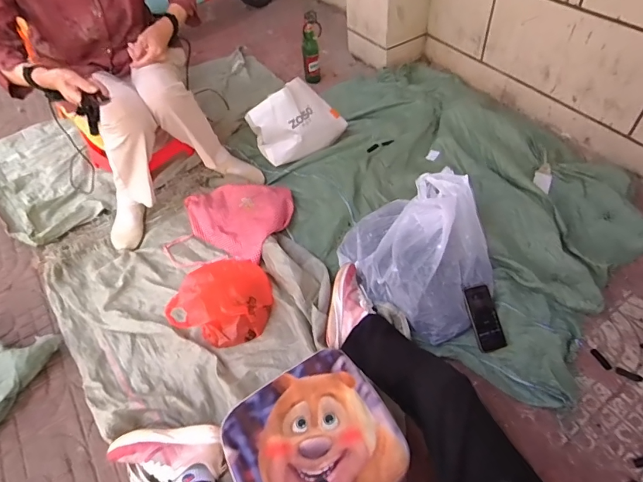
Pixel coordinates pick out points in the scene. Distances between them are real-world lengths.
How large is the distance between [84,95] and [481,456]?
1052mm

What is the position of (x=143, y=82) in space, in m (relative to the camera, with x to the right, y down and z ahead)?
(-0.469, -0.421, 1.115)

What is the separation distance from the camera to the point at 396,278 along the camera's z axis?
1009 millimetres

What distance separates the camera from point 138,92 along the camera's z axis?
1.105 metres

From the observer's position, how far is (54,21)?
111.9cm

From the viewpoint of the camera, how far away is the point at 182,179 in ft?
4.943

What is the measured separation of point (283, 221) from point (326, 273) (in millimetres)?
253

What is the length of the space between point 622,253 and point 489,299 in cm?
55.0

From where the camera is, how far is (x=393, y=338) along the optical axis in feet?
2.737

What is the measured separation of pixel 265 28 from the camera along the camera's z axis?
2.497m

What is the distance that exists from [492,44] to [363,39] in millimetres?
605

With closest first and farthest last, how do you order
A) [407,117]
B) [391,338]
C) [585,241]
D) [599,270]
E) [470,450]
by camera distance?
1. [470,450]
2. [391,338]
3. [599,270]
4. [585,241]
5. [407,117]

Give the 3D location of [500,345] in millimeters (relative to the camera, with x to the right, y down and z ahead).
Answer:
(461, 270, 1001)

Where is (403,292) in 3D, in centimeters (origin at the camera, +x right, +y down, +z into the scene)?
(20.9, 13.1, 100.9)

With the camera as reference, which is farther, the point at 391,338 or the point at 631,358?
the point at 631,358

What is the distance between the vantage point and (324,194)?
137.3 cm

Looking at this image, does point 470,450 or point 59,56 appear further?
point 59,56

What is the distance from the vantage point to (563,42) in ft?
4.497

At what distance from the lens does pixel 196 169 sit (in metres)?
1.528

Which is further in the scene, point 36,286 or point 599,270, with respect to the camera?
point 36,286

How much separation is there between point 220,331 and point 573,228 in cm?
118.0

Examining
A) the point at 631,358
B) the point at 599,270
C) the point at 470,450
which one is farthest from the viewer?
the point at 599,270
